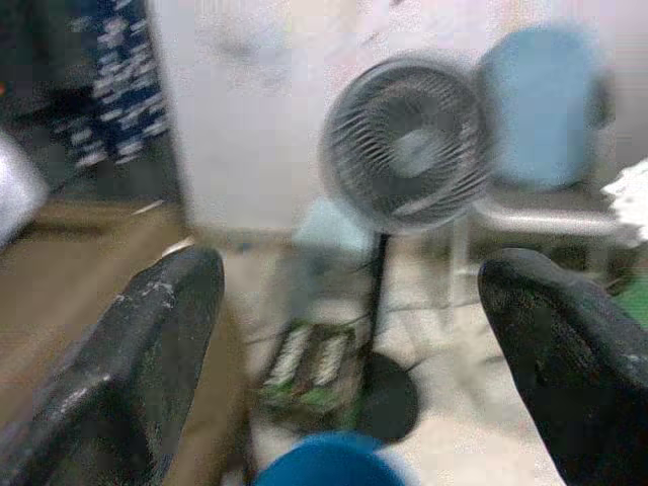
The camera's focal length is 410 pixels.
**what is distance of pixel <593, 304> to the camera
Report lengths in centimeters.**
It's 6.7 centimeters away.

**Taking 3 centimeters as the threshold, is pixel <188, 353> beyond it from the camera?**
yep

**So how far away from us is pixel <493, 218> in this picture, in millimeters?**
Approximately 1011 millimeters.

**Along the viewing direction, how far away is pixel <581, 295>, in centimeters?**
It's roughly 6.9 centimeters from the lens.

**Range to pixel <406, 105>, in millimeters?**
Depth: 574 millimeters.

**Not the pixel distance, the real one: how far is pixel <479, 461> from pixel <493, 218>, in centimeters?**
I get 54.9 centimeters.

